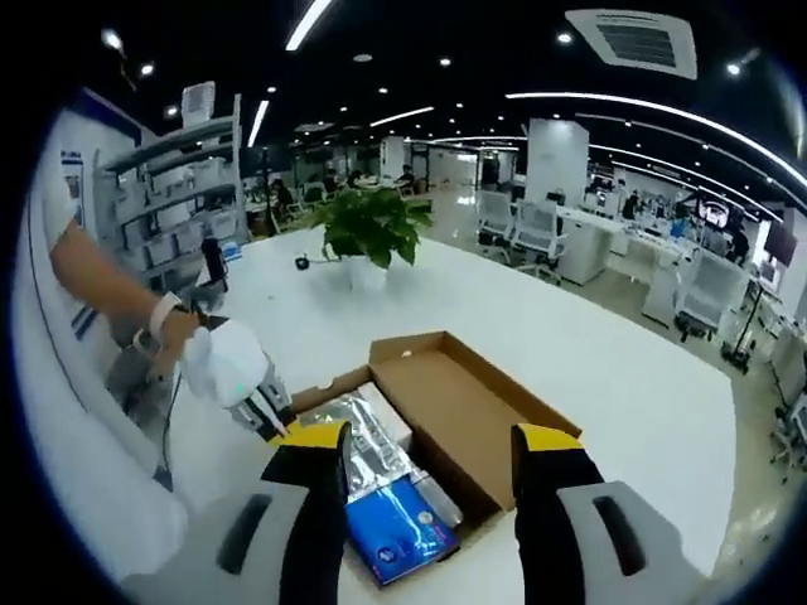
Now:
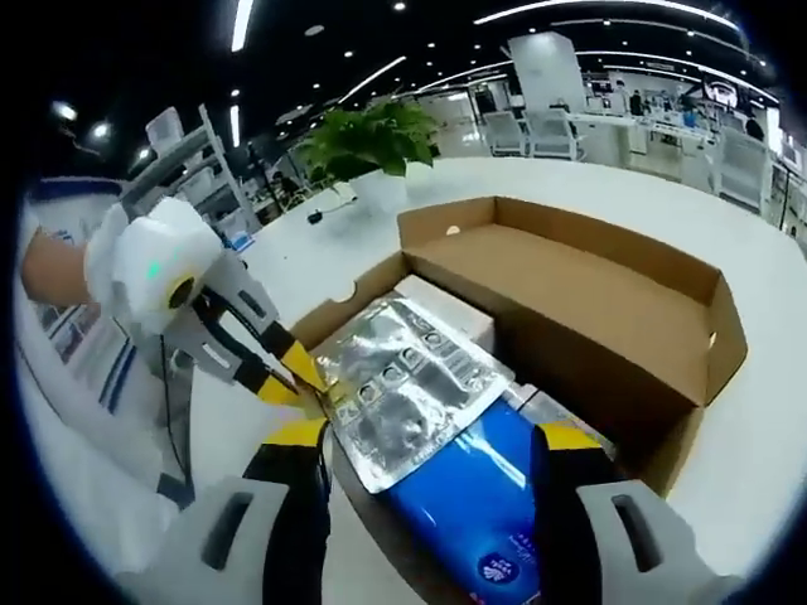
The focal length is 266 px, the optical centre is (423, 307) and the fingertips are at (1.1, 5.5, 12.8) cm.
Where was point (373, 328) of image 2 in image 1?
[341, 415]
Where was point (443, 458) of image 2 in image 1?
[368, 498]
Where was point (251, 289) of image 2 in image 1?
[275, 383]
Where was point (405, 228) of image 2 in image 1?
[374, 349]
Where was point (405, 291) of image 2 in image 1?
[364, 394]
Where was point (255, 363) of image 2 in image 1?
[271, 426]
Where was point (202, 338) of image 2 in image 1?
[240, 404]
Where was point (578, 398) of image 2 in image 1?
[448, 485]
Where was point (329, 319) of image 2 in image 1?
[313, 398]
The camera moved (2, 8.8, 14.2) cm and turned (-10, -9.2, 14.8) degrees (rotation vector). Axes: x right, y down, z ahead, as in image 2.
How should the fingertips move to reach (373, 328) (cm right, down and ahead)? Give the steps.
In image 1: (341, 415)
Lens distortion: too large to triangulate
Depth ≈ 23.3 cm
Right of the camera = (x − centre x) × depth ÷ focal length = (373 − 423) × 23.3 ÷ 266 = -4.4 cm
Down from the camera = (y − centre y) × depth ÷ focal length = (328 − 307) × 23.3 ÷ 266 = 1.8 cm
Offset = (right, down, depth) − fingertips = (-4.4, 1.8, 23.3) − (1.1, 5.5, 12.8) = (-5.5, -3.7, 10.5) cm
If I closed now, would that point be between the fingertips? no
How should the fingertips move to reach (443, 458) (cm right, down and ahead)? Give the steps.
In image 1: (368, 498)
Lens distortion: too large to triangulate
Depth ≈ 13.4 cm
Right of the camera ≈ 1.1 cm
Down from the camera ≈ 8.6 cm
Offset = (right, down, depth) − fingertips = (1.1, 8.6, 13.4) − (1.1, 5.5, 12.8) = (0.0, 3.1, 0.6) cm
If I closed now, would that point be between the fingertips? no
